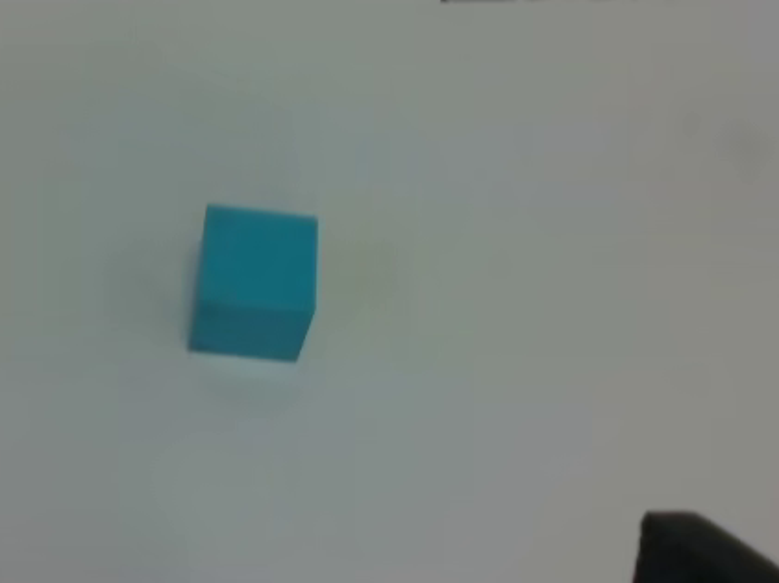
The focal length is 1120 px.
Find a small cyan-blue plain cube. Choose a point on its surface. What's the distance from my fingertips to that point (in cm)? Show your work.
Where the fingertips would meet: pixel (278, 550), depth ≈ 12.4 cm
Small cyan-blue plain cube: pixel (259, 256), depth ≈ 35.0 cm
Forward = object depth - fingertip depth = 35.0 - 12.4 = 22.6 cm
Right of the fingertips ≈ 0.1 cm
Down from the fingertips ≈ -3.7 cm
Total distance = √(forward² + right² + down²) = √(22.6² + 0.1² + (-3.7)²) = 22.9 cm
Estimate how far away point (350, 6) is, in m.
0.47
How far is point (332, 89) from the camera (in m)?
0.44
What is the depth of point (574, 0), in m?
0.49
